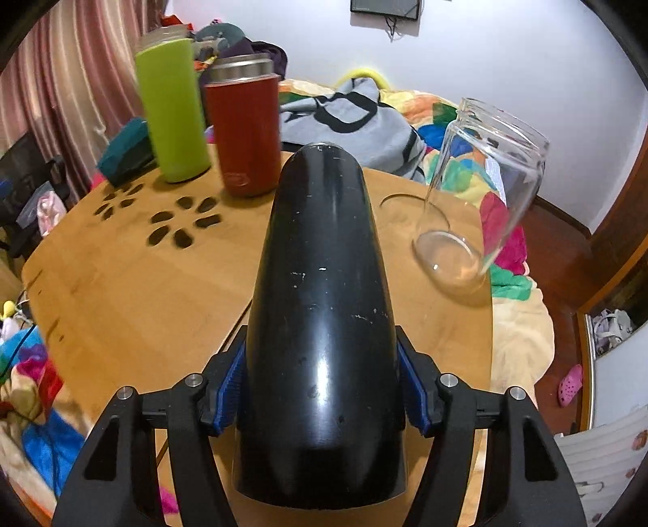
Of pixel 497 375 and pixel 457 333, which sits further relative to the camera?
pixel 497 375

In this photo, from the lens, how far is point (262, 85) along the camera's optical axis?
147 mm

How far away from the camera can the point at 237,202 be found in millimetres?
217

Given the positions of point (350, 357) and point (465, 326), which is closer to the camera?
point (350, 357)

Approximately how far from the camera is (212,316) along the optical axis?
14.3 cm

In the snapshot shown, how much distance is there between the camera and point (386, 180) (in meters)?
0.25

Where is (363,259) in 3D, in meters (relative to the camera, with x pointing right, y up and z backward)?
(0.019, 0.004, -0.104)

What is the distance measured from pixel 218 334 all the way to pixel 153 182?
0.24m

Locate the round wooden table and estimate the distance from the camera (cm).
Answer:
[134,292], 14.9 cm

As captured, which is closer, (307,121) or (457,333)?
(457,333)

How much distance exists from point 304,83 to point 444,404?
996 millimetres

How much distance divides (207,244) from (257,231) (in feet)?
0.14

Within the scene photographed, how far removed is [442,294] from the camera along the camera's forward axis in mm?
161

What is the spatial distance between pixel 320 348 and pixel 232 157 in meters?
0.18

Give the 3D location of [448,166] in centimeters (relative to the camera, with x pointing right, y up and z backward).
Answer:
(7.8, 6.2, -12.7)

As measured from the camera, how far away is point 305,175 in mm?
137

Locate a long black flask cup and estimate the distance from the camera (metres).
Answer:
[324,324], 0.080 metres

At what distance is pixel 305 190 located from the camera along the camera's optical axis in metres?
0.13

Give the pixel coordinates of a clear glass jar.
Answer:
(478,195)

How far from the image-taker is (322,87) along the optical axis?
77.4cm
